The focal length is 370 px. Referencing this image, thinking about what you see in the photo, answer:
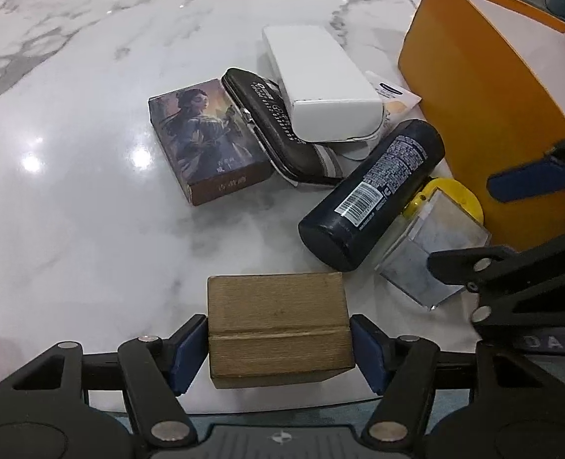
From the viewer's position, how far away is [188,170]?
216mm

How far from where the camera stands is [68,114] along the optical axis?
0.852 ft

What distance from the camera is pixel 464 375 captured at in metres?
0.09

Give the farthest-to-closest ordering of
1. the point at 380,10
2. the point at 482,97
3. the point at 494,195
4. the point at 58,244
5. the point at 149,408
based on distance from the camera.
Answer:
the point at 380,10, the point at 482,97, the point at 58,244, the point at 494,195, the point at 149,408

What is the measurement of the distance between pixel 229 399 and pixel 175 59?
0.28 m

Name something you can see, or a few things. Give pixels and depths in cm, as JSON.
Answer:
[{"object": "brown cardboard box", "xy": [277, 326], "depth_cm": 13.2}, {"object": "marble table", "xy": [56, 212], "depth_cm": 21.7}]

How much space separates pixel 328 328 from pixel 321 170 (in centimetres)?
11.6

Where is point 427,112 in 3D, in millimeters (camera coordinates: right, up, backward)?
(131, 106, -306)

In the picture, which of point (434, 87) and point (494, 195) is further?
point (434, 87)

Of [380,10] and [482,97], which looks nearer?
[482,97]

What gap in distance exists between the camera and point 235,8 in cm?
36.5

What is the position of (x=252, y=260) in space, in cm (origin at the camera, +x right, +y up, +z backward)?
(-1.8, -1.8, -22.1)

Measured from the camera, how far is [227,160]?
0.734 ft

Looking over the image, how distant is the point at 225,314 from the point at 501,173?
15.3 centimetres

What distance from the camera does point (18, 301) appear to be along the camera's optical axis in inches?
7.23

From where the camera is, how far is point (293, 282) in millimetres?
141

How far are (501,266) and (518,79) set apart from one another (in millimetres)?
151

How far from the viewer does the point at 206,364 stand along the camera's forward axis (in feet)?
0.61
